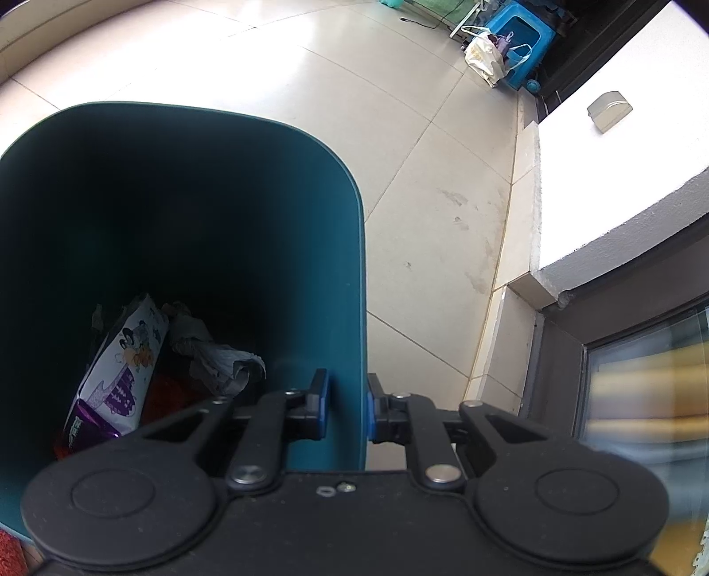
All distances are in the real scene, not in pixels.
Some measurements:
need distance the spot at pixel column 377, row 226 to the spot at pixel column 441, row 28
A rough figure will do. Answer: About 56 inches
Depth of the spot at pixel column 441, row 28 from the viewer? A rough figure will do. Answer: About 44 inches
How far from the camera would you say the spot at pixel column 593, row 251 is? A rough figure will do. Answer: About 15 inches
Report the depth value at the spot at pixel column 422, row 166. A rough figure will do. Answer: About 24 inches
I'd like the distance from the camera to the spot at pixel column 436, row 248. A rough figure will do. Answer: About 21 inches
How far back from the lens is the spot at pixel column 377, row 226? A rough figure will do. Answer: About 20 inches
